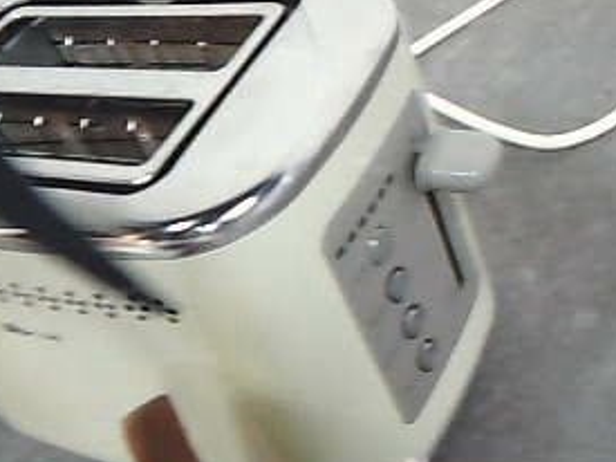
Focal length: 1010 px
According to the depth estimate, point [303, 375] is 36 cm from the camera.
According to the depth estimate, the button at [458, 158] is 37 cm from the camera.
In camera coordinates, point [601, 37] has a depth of 62 cm.
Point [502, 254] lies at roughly 52 cm from the camera.
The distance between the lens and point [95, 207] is 34 cm.
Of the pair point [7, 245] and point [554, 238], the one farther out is point [554, 238].
